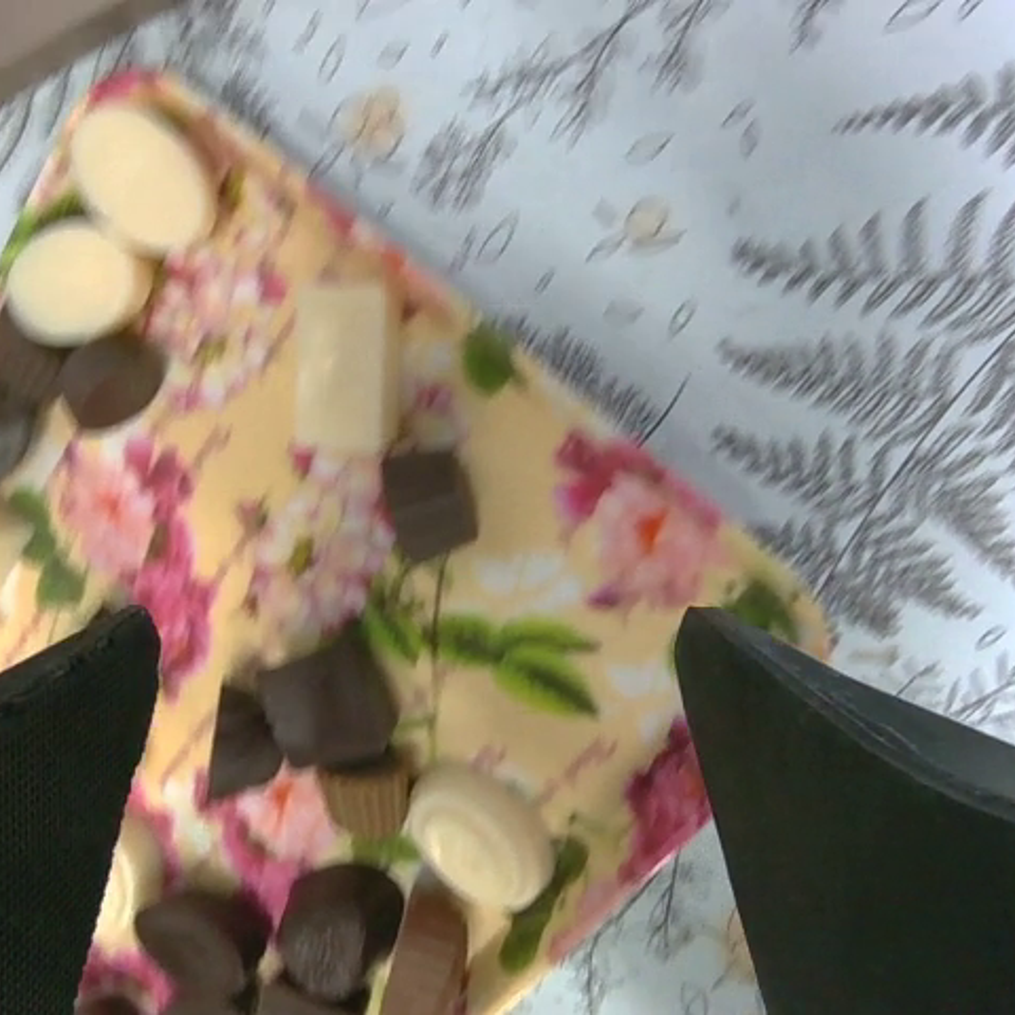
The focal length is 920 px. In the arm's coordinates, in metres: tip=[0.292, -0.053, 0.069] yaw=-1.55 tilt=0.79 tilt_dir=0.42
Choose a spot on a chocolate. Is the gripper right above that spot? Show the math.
Chocolate: pixel (432, 508)
Where the gripper would land: (525, 557)
Error right in the picture: about -0.016 m
Error up in the picture: about 0.012 m
Picture right, in the arm's axes = (cos(yaw), sin(yaw)) = (cos(-1.55), sin(-1.55)) = (0.021, -1.000)
Picture up, in the arm's axes = (-sin(yaw), cos(yaw)) = (1.000, 0.021)
Move = error right * picture right + error up * picture up = -0.016 * (0.021, -1.000) + 0.012 * (1.000, 0.021) = (0.012, 0.016) m
New position = tip + move = (0.292, -0.053) + (0.012, 0.016) = (0.304, -0.037) m
Length of the move = sqrt(0.012^2 + 0.016^2) = 0.02000 m
Lined up (within 0.02 m)? 0.02000 >= 0.02, so no
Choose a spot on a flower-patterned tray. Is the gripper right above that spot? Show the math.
Flower-patterned tray: pixel (208, 523)
Where the gripper would land: (525, 557)
Error right in the picture: about -0.083 m
Error up in the picture: about 0.004 m
Picture right, in the arm's axes = (cos(yaw), sin(yaw)) = (cos(-1.55), sin(-1.55)) = (0.021, -1.000)
Picture up, in the arm's axes = (-sin(yaw), cos(yaw)) = (1.000, 0.021)
Move = error right * picture right + error up * picture up = -0.083 * (0.021, -1.000) + 0.004 * (1.000, 0.021) = (0.002, 0.083) m
New position = tip + move = (0.292, -0.053) + (0.002, 0.083) = (0.294, 0.030) m
Length of the move = sqrt(0.002^2 + 0.083^2) = 0.083 m
Lined up (within 0.02 m)? 0.083 >= 0.02, so no
